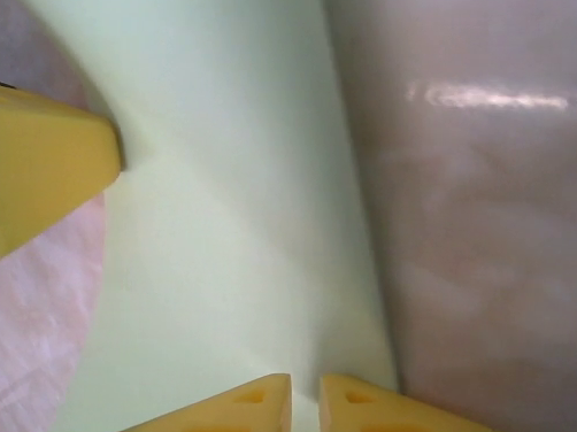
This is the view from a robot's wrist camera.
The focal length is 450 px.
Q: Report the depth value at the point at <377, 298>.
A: 82 millimeters
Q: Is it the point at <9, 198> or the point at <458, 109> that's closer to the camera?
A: the point at <458, 109>
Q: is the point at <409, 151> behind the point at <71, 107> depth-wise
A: no
